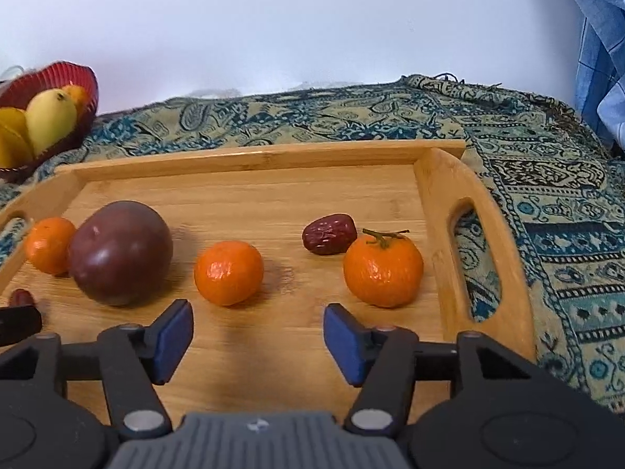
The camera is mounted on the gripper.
If we cropped this photo down to only its left half, would the dark purple round fruit at (122, 247) still be in it?
Yes.

Suppose the dark purple round fruit at (122, 247) moved straight down the image without any sideways drift. Would it end up in the left half of the frame?
Yes.

